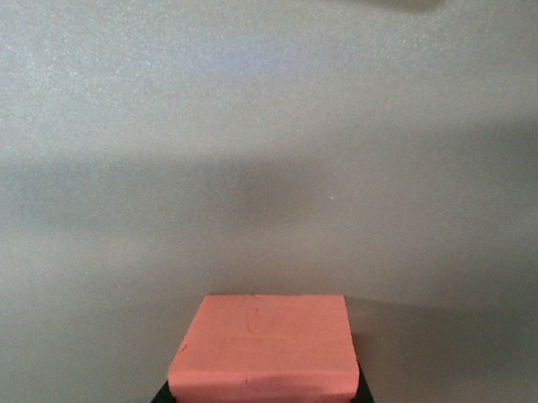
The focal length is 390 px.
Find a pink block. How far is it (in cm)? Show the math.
Pixel: (263, 372)
Edges: (170, 387), (355, 387)
Size in pixels = 355 - 170 = 185 px
Physical size ~ 5.8 cm
Distance from the camera = focal length * physical size / size in pixels = 390 * 5.8 / 185 = 12.2 cm
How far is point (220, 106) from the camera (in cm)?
14.9
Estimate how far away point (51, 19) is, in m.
0.141
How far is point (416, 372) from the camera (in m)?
0.185
